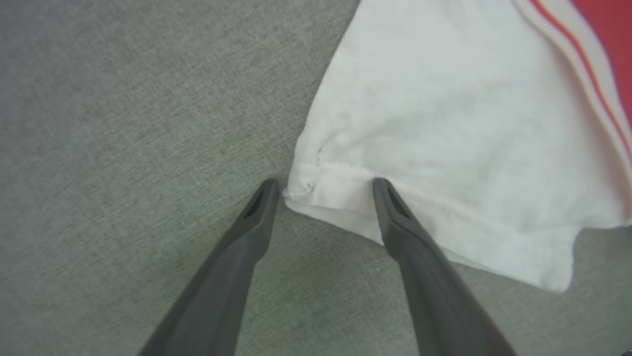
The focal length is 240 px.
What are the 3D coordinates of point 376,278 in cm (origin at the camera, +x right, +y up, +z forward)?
(2.7, -4.8, 10.5)

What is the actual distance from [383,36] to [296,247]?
0.296 feet

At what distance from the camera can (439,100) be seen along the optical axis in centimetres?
9.6

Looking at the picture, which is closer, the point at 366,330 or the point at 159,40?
the point at 159,40

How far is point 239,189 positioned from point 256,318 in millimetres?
59

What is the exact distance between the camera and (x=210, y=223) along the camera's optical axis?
9.9 centimetres

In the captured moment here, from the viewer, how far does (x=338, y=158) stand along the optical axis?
3.91 inches

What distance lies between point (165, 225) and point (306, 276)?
6.3cm

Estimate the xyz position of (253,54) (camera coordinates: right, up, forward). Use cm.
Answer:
(-2.3, 4.4, 9.0)

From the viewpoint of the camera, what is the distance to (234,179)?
0.096m

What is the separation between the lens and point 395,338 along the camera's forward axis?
11.2cm

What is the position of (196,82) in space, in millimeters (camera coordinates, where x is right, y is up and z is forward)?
(-46, 33, 91)

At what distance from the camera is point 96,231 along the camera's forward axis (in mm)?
99

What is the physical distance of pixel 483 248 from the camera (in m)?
0.107

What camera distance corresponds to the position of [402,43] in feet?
0.294

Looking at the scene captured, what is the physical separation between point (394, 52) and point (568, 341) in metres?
0.183

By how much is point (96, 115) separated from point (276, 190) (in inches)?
3.06

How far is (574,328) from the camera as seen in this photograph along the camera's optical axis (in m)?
0.122

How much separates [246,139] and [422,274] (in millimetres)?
76

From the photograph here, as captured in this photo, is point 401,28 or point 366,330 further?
point 366,330
